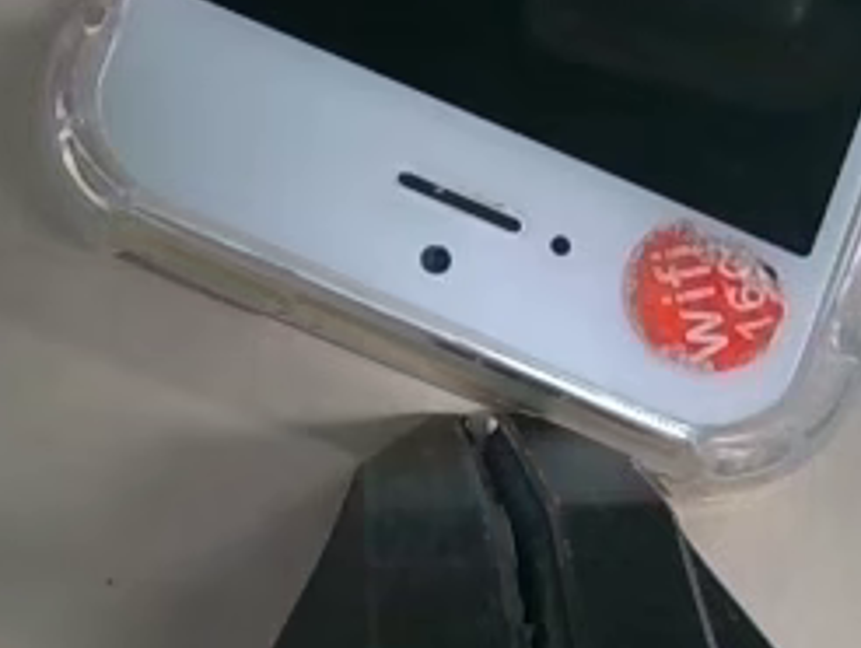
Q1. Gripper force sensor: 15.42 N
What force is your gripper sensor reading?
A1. 15.42 N

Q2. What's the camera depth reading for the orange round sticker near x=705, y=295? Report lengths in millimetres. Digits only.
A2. 101

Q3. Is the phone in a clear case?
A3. Yes, the phone is in a transparent case.

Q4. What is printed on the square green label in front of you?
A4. The label isn't square and green; it's a round red sticker, and it has "wifi" printed on it.

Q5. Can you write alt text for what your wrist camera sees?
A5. Dark gripper fingers at the edge of a white phone lying at an angle on a pale surface.

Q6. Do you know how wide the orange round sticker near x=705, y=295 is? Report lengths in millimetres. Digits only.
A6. 12

